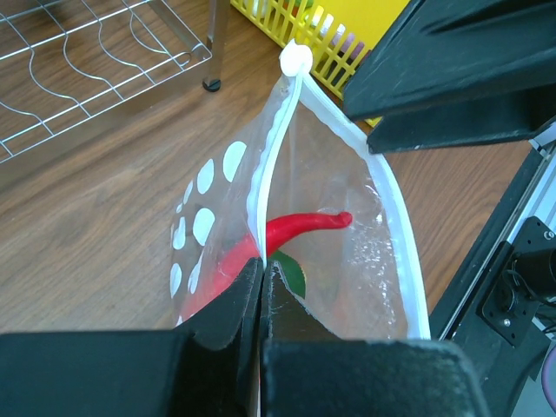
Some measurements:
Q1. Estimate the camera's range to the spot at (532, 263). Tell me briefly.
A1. Estimated at 447mm.

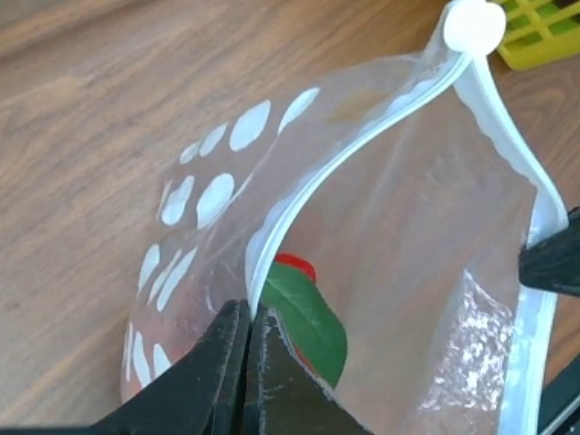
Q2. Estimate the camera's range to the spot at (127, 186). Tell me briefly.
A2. Estimated at 388mm.

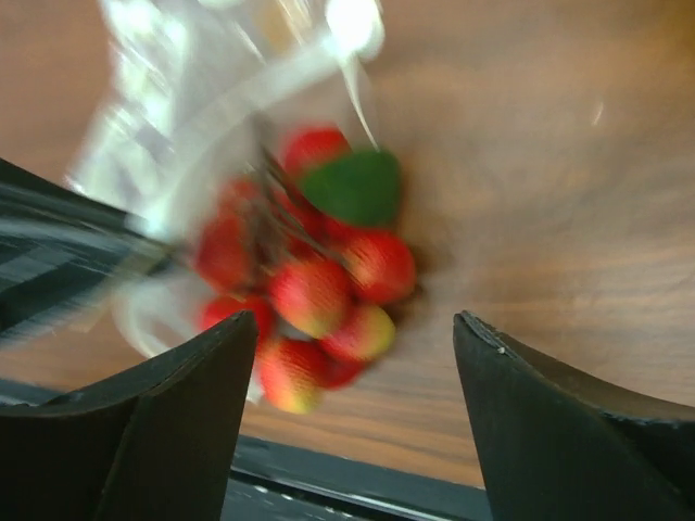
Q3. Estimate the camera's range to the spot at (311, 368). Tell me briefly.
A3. Estimated at 211mm.

